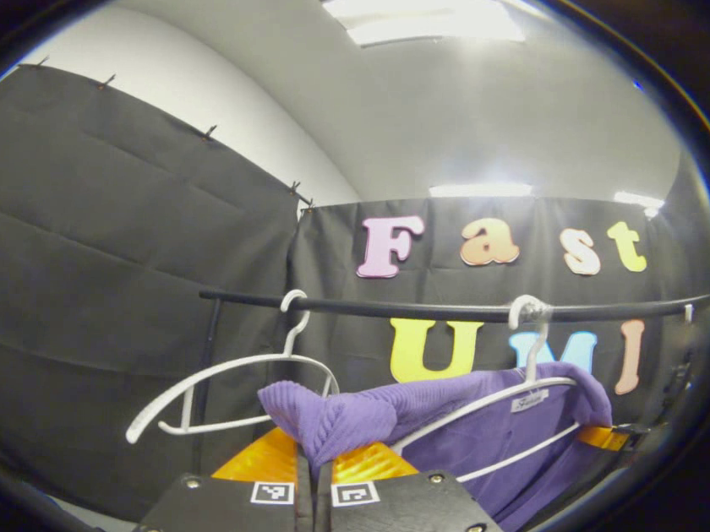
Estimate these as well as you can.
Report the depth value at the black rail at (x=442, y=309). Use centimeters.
around 28.1cm

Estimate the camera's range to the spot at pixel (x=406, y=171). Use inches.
around 100.1in

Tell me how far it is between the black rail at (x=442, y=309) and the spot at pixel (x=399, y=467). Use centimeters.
around 22.4cm

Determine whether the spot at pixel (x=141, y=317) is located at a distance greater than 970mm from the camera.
no

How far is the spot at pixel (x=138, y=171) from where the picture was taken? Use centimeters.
around 69.0cm

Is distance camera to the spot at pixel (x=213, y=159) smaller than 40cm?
no

